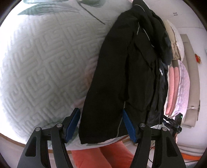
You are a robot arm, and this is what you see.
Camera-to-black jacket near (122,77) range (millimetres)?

Roughly 139 millimetres from the viewpoint.

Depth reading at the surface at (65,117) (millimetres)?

Looks like 94 millimetres.

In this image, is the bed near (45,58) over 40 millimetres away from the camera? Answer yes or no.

yes

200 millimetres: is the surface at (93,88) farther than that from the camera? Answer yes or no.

no

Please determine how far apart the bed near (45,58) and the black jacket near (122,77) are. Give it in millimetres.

Approximately 126 millimetres.

